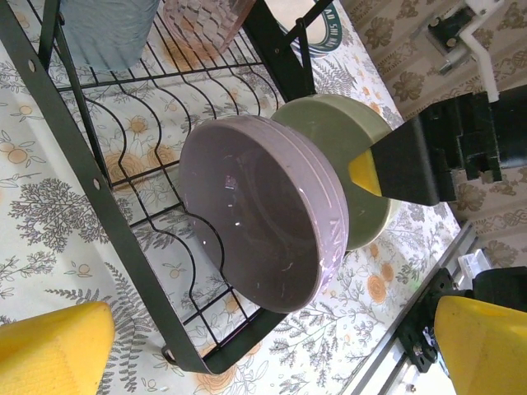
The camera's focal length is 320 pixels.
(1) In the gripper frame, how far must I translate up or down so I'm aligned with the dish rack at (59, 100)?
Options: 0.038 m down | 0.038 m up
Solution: 0.038 m up
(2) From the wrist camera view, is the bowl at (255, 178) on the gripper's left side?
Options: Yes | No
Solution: Yes
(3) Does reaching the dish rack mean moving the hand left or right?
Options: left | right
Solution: left
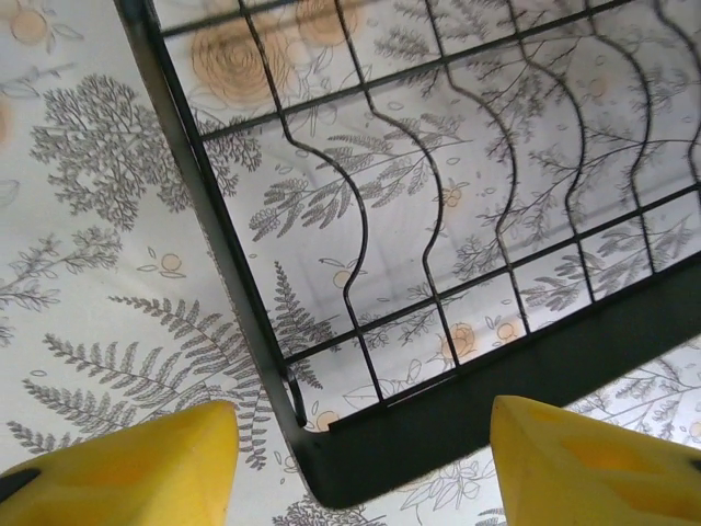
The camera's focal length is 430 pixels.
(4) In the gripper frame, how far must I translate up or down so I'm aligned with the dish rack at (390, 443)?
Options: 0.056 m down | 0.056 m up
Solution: 0.056 m down
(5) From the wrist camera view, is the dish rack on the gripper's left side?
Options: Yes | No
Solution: No
